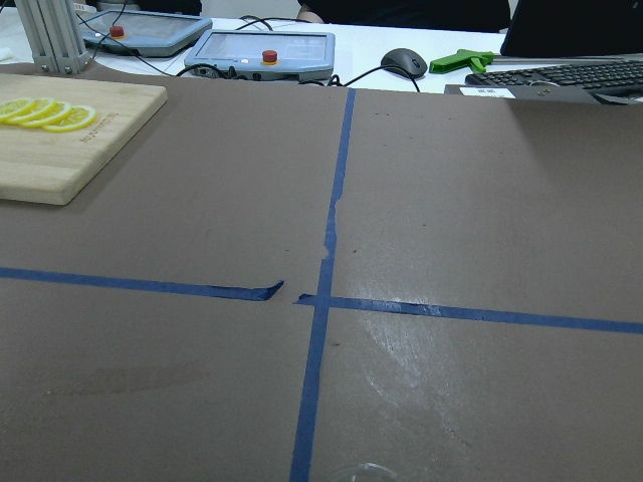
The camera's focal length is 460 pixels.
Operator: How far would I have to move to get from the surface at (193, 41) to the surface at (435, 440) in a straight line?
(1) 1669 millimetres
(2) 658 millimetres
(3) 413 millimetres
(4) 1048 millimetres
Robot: 4
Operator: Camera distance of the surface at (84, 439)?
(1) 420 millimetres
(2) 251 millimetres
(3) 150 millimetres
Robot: 2
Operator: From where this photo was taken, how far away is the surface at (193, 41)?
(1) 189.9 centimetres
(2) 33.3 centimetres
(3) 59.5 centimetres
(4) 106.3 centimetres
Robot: 4
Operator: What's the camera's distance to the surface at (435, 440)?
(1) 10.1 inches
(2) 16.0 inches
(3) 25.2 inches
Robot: 1
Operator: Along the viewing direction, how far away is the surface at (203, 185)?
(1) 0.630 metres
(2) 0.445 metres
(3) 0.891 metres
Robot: 2
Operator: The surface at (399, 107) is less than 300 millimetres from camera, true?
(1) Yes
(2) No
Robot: 2
